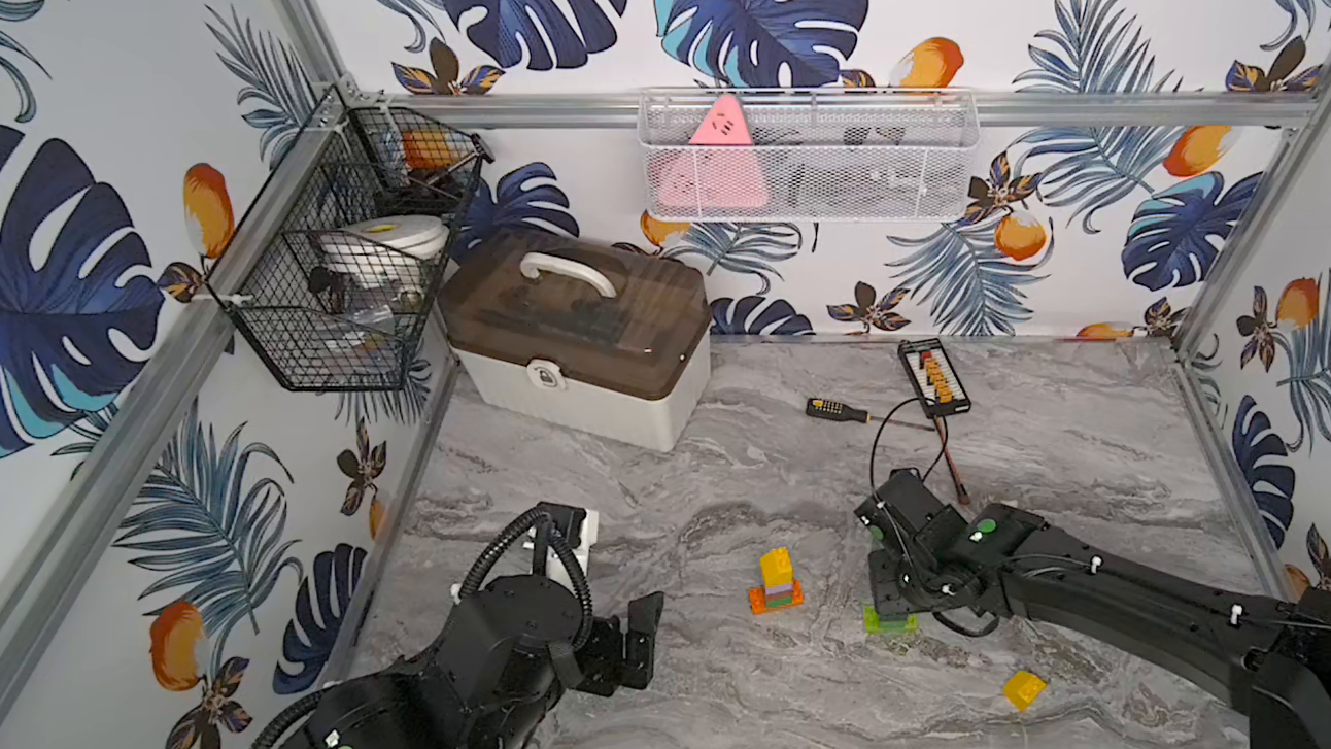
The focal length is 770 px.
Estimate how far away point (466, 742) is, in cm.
46.2
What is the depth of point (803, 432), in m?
1.120
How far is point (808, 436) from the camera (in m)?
1.118
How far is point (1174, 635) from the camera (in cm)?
49.5
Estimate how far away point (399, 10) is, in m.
0.871
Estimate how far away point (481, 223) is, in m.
1.095
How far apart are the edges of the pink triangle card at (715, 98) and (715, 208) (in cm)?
12.5
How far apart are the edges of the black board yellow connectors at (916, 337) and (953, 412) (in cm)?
14.4
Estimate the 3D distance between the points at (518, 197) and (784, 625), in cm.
68.5
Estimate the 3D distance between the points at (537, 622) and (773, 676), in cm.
48.5
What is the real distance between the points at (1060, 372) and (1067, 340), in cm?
8.7
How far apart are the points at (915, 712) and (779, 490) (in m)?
0.335
